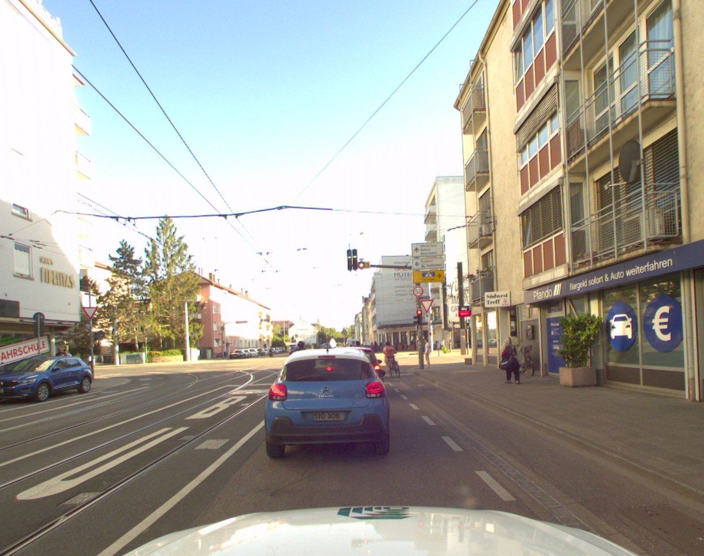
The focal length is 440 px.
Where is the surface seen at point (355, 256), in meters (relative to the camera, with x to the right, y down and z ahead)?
(0.26, -1.02, 23.58)

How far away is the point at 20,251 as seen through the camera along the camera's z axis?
21.0 metres

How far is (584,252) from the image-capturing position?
35.8 ft

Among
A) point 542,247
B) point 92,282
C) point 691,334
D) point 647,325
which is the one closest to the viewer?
point 691,334

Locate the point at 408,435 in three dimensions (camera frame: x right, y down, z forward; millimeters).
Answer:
(951, 2574, 6911)

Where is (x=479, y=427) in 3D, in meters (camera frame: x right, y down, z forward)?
(2.27, 2.60, 7.33)

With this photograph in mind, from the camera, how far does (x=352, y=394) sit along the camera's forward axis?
219 inches

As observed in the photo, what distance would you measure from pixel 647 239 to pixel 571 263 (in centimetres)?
287

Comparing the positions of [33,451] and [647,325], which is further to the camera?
[647,325]

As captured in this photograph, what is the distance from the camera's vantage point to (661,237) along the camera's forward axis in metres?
8.74

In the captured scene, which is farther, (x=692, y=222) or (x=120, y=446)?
(x=692, y=222)

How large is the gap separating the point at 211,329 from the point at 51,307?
48.7m

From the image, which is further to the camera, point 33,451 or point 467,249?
point 467,249

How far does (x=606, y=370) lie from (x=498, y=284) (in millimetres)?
8204

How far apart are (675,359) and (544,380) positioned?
4621 mm

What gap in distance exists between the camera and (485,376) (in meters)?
15.4

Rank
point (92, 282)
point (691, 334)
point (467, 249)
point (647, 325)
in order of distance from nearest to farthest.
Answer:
point (691, 334), point (647, 325), point (467, 249), point (92, 282)

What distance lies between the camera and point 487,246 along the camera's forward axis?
20.3 meters

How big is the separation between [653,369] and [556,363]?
4.53 meters

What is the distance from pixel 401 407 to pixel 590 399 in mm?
4089

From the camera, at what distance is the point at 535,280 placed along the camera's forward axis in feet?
44.8

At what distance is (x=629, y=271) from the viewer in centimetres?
928

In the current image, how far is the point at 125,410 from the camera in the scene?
11.2 m
